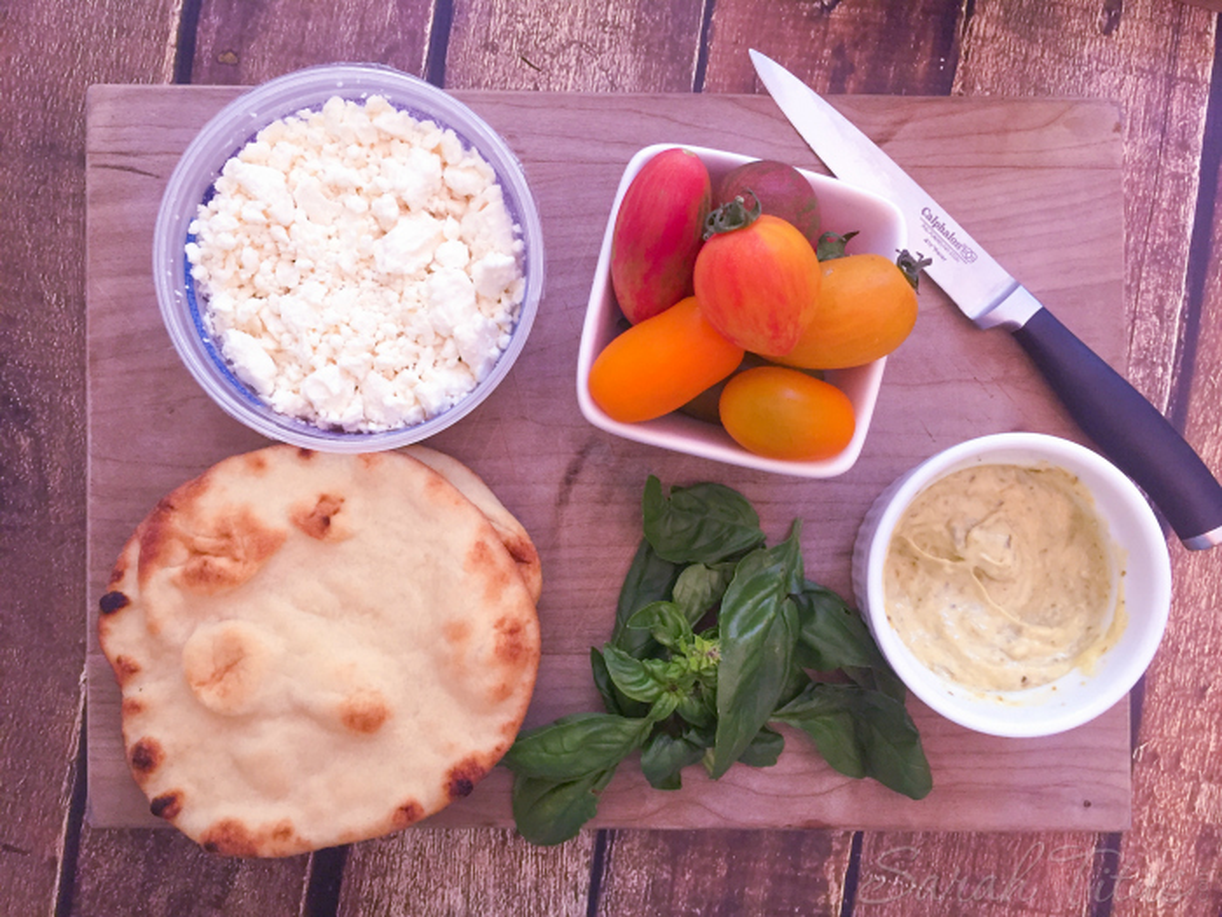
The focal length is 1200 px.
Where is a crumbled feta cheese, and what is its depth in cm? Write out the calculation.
Pixel: (358, 268)
Edges: (240, 152), (480, 379)
Size in pixels = √((480 − 240)² + (379 − 152)²) = 330 px
Real size ≈ 9.8 cm
Distance from the camera = focal length × real size ÷ size in pixels = 1200 × 9.8 ÷ 330 = 35.6 cm
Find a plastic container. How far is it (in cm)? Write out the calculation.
Pixel: (227, 145)
Edges: (185, 362), (465, 107)
Size in pixels = √((465 − 185)² + (362 − 107)²) = 379 px
Real size ≈ 11.7 cm
Distance from the camera = focal length × real size ÷ size in pixels = 1200 × 11.7 ÷ 379 = 37.0 cm
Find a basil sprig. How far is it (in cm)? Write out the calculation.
Pixel: (716, 669)
Edges: (507, 757), (859, 620)
Size in pixels = √((859 − 507)² + (757 − 620)²) = 378 px
Real size ≈ 11.8 cm
Distance from the camera = focal length × real size ÷ size in pixels = 1200 × 11.8 ÷ 378 = 37.5 cm
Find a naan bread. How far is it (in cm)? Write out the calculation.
Pixel: (315, 648)
Edges: (123, 708), (524, 586)
Size in pixels = √((524 − 123)² + (708 − 586)²) = 419 px
Real size ≈ 12.9 cm
Distance from the camera = focal length × real size ÷ size in pixels = 1200 × 12.9 ÷ 419 = 36.9 cm
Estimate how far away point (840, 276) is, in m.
0.328
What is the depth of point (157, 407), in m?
0.388
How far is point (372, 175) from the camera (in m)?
0.360
